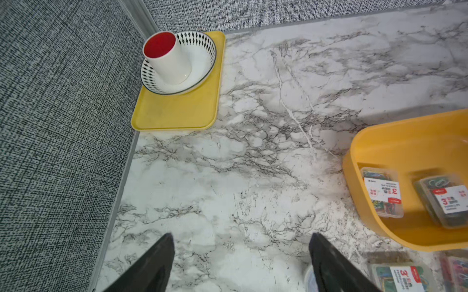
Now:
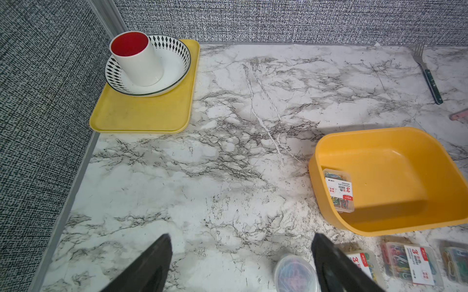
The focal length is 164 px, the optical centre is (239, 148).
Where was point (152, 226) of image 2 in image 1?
[186, 218]
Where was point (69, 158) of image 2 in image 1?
[118, 154]
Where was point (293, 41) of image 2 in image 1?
[329, 15]
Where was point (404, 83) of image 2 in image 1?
out of view
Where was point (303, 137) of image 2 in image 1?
[340, 129]
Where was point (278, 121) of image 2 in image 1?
[311, 111]
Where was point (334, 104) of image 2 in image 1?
[381, 87]
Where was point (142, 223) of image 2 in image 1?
[177, 214]
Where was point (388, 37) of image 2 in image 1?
out of view
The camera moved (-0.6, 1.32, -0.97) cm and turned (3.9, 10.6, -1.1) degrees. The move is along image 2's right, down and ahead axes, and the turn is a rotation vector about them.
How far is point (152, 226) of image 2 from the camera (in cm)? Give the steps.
Match in image 1: (186, 218)
Lens distortion: small, but non-square pixels can throw off triangulation
Depth by eye ≈ 28.7 cm
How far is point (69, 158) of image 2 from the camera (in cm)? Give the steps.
Match in image 1: (118, 154)
Lens distortion: small
Corrected for the turn = (118, 154) rotated by (-3.9, -10.6, 1.1) degrees = (62, 164)
Parallax in x = 62 − 69 = -7 px, too small to triangulate
Depth by eye ≈ 35.9 cm
